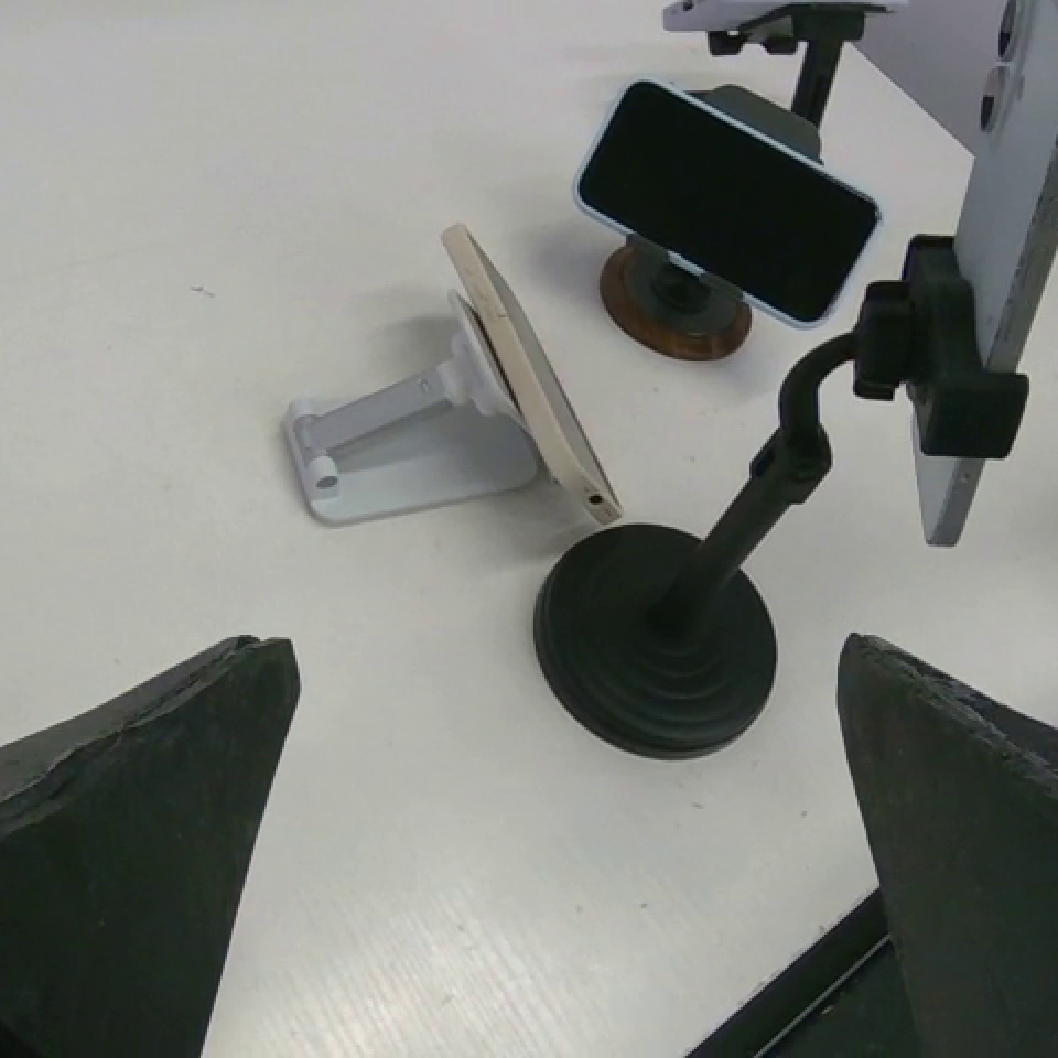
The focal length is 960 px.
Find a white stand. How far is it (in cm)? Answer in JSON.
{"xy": [408, 450], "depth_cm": 44.6}
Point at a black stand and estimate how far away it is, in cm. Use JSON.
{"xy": [655, 633], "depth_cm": 42.2}
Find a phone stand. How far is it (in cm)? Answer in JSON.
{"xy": [682, 314], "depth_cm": 54.8}
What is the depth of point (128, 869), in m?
0.098
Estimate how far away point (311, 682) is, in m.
0.385
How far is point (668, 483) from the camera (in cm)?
49.0
